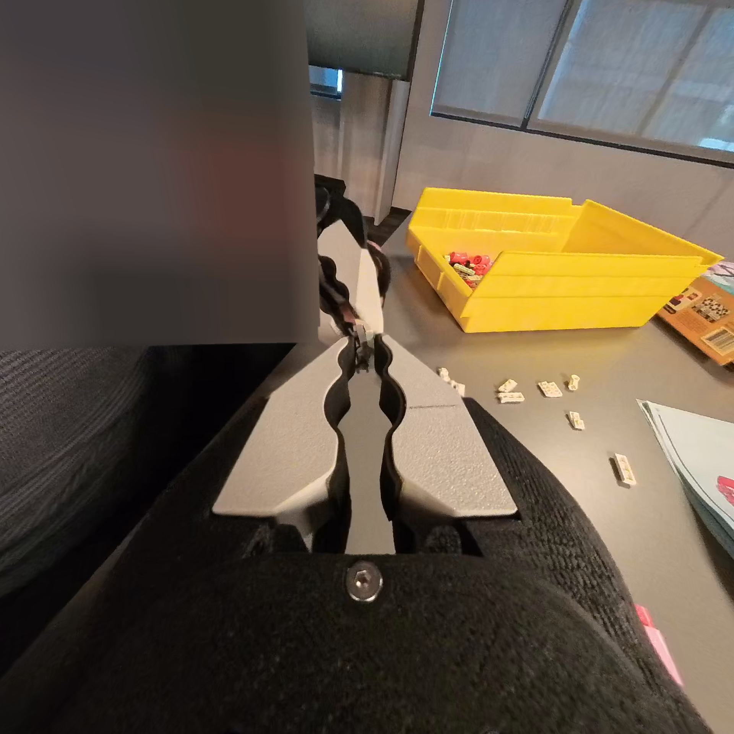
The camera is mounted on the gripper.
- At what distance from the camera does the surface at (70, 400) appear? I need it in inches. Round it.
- 8 in
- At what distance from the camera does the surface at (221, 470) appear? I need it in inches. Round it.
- 3 in
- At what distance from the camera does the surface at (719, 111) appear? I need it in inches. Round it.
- 78 in
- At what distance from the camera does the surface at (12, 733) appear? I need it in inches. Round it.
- 5 in
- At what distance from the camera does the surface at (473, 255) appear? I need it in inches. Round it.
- 19 in
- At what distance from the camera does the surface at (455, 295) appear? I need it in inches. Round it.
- 13 in
